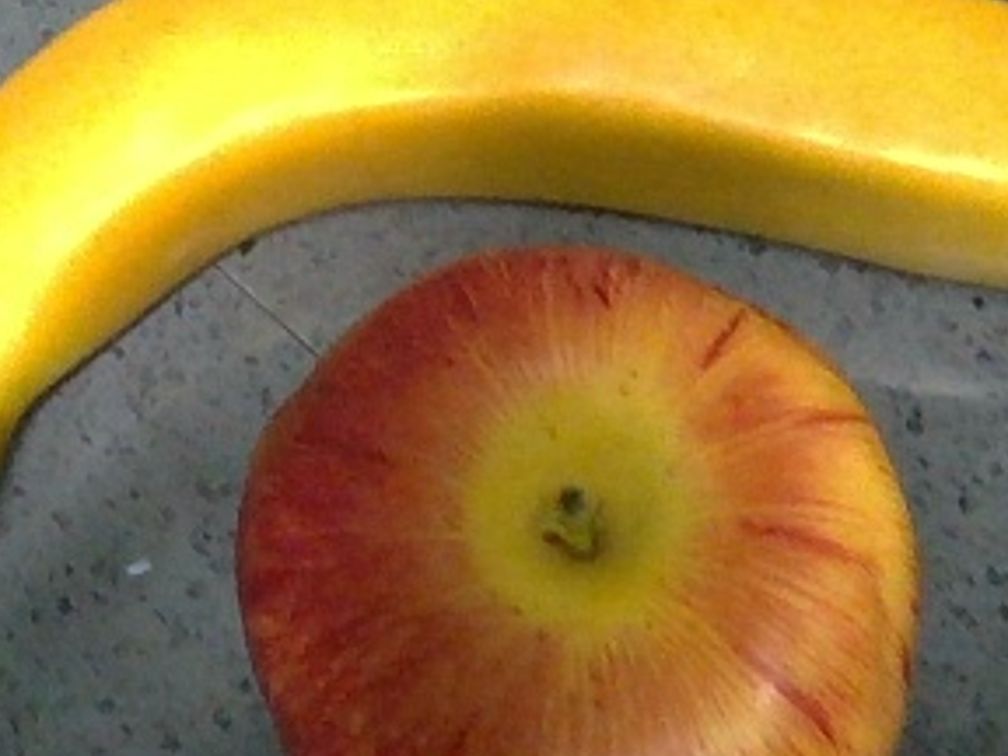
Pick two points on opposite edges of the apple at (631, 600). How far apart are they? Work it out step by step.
Physical size ≈ 6.1 cm
Edge pixels: (239, 600), (915, 600)
Apparent size = 915 - 239 = 676 px
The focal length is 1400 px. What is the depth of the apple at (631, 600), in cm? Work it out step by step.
Distance from the camera = focal length * physical size / apparent size = 1400 * 6.1 / 676 = 12.6 cm
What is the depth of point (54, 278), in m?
0.195
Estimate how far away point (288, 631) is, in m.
0.126
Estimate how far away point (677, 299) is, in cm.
13.7
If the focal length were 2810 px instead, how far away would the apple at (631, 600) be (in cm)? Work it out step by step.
Distance from the camera = focal length * physical size / apparent size = 2810 * 6.1 / 676 = 25.4 cm
